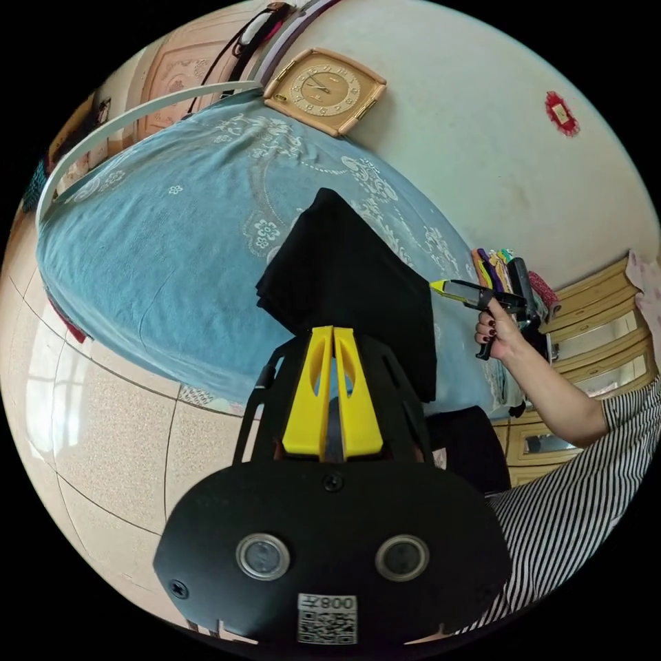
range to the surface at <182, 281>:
25.7 centimeters
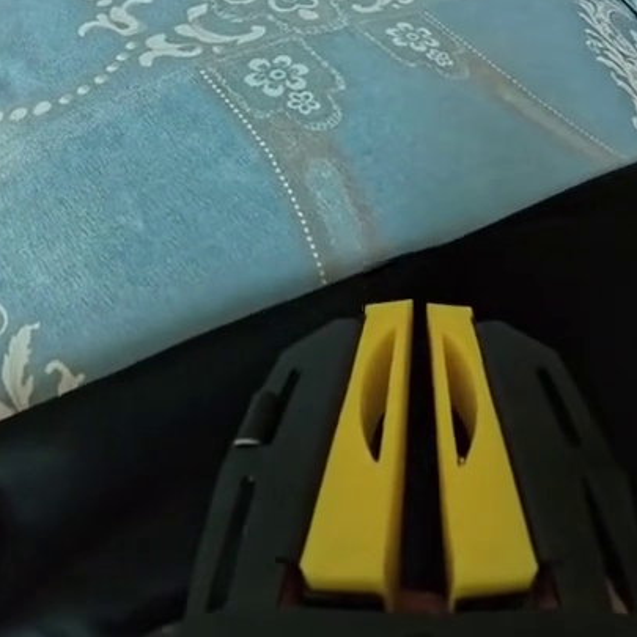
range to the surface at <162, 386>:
25.1 centimeters
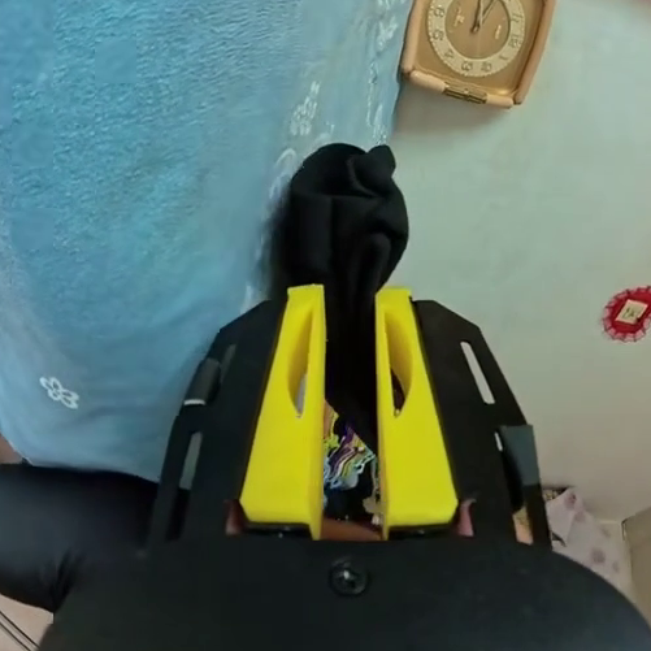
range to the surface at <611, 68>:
94.7 centimeters
